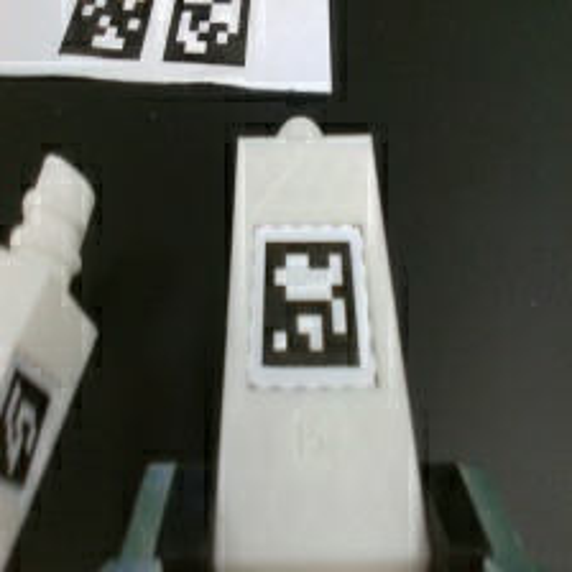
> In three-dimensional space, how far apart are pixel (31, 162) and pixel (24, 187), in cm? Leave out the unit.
1.0
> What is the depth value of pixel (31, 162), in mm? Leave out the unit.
196
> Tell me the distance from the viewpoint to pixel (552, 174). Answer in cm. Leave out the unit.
19.9
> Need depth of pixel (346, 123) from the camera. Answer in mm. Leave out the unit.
211
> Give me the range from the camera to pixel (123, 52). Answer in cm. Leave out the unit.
22.7
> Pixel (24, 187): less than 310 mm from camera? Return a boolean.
True
